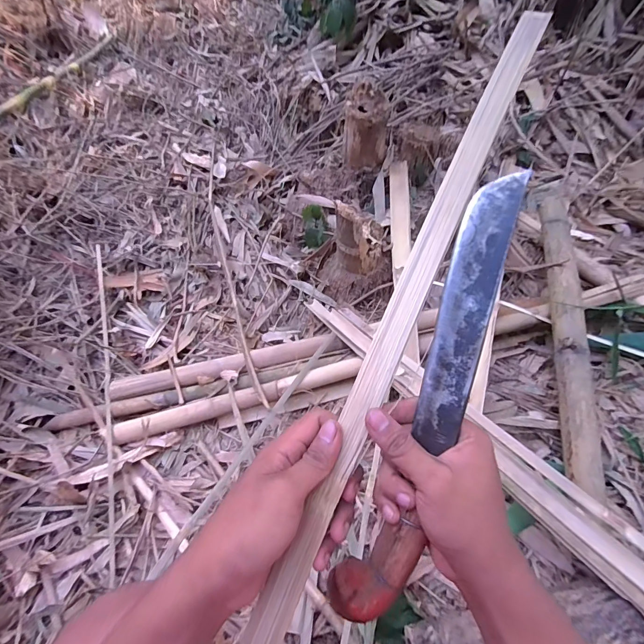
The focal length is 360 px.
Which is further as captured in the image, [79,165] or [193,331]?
[79,165]

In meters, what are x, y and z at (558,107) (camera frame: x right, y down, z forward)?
(0.721, -0.650, 1.074)

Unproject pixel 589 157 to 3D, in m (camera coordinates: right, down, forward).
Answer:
(0.819, -0.501, 1.070)

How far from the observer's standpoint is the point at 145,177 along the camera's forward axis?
138.2cm

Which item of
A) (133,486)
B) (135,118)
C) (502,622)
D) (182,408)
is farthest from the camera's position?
(135,118)

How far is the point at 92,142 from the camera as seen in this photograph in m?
1.498

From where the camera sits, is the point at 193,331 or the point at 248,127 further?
the point at 248,127

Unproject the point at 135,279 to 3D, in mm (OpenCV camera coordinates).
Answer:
(-537, -122, 1098)

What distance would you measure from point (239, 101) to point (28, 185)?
2.801 feet

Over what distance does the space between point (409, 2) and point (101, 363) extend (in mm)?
1656

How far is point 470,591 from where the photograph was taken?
22.4 cm

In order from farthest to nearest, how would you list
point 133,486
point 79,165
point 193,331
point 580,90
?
point 79,165 > point 580,90 > point 193,331 > point 133,486

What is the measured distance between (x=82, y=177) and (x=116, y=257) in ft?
1.554

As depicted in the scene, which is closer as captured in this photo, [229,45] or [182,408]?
[182,408]

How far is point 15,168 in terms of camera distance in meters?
1.274

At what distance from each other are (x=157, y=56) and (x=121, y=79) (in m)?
0.360

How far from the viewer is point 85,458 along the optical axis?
0.785 metres

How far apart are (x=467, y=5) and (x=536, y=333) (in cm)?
122.0

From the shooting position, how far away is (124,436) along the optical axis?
80.0 centimetres

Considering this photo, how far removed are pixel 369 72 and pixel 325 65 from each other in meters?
0.256

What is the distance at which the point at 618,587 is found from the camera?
19.18 inches

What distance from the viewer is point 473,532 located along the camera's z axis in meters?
0.218

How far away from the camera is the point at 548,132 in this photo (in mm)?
1092
